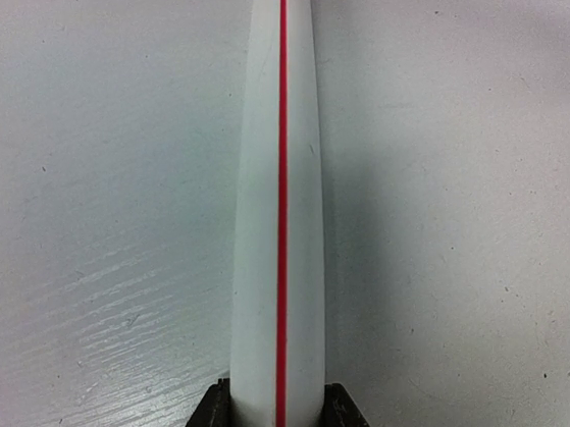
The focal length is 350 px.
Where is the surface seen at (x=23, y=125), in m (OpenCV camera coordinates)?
(-0.111, -0.039, 0.119)

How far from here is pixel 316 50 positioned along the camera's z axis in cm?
14.4

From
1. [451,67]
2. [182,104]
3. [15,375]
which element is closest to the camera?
[15,375]

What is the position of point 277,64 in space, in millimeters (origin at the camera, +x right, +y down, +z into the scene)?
(-2, -57, 127)

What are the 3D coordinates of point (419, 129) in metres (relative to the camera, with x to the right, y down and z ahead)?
(0.055, -0.034, 0.134)

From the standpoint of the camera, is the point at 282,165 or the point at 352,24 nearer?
the point at 282,165

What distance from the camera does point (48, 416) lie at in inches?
3.29

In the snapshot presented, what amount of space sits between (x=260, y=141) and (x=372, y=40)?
0.084 metres

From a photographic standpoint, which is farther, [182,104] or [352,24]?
[352,24]

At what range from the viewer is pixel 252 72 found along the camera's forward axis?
0.130 meters

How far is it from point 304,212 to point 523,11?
0.242 meters

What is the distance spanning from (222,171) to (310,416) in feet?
0.271

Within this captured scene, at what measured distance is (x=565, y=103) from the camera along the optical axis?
0.519 ft

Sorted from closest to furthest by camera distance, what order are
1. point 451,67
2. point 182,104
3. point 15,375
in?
point 15,375 → point 182,104 → point 451,67

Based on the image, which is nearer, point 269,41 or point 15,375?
point 15,375

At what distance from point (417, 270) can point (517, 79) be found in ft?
0.435

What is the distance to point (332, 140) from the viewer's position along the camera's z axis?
127 millimetres

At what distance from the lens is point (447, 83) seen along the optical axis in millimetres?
146

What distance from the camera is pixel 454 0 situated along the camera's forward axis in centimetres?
17.7

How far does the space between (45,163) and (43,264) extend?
4.0 cm

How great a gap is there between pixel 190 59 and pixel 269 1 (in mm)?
47

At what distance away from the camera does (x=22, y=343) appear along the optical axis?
9.1 cm

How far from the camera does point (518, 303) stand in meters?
0.113
